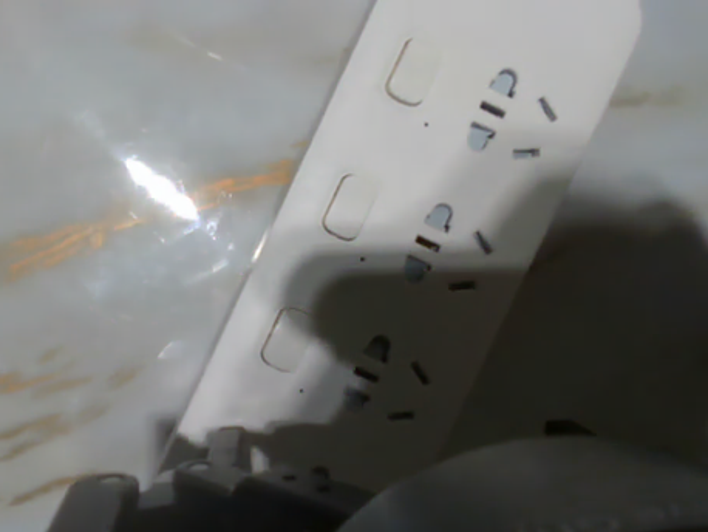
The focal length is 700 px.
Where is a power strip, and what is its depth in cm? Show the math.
Pixel: (481, 78)
Edges: (297, 175), (519, 279)
Size in the image = sqrt((519 - 297)^2 + (279 - 175)^2) = 245 px
Physical size ≈ 7.2 cm
Depth = focal length * physical size / size in the image = 700 * 7.2 / 245 = 20.6 cm
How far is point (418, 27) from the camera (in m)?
0.198
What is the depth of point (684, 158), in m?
0.234
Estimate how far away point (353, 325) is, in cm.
20.2
